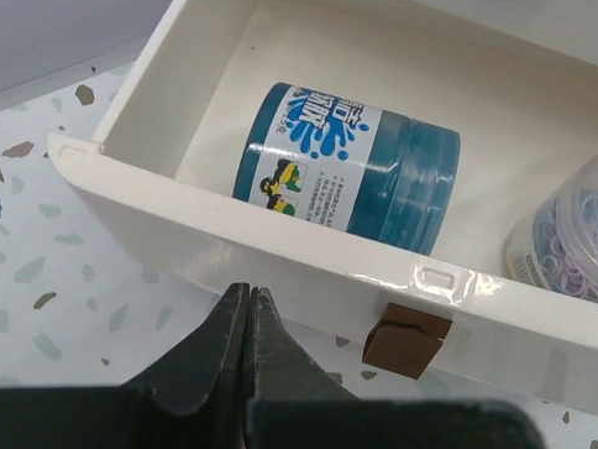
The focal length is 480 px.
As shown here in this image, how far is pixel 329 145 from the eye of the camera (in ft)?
0.555

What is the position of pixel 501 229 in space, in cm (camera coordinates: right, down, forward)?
(9.3, 0.2, 22.5)

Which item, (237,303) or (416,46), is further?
(416,46)

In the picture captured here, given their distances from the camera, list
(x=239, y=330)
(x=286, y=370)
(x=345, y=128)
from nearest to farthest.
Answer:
(x=286, y=370) → (x=239, y=330) → (x=345, y=128)

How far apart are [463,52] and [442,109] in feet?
0.115

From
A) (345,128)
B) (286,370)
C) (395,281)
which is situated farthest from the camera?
(345,128)

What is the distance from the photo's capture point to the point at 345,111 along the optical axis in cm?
17.7

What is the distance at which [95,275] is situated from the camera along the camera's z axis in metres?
0.285

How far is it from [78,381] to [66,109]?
19.2 cm

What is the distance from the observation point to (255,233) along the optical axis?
0.130 meters

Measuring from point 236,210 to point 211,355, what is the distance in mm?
51

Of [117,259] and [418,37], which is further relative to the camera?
[117,259]

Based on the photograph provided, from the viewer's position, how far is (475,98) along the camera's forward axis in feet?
0.785

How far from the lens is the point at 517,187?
0.230 meters

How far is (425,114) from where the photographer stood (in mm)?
236

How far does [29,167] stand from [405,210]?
26.4 centimetres

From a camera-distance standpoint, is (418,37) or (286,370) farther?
(418,37)

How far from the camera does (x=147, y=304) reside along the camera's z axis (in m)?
0.280

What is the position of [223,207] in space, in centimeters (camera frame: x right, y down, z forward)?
(-2.1, -0.5, 13.3)

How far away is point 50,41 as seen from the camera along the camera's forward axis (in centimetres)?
35.3

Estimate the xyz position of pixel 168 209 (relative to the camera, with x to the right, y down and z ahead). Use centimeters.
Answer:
(-3.6, -0.4, 13.2)

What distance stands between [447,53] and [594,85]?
7.3 cm

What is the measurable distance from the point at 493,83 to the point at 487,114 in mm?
18
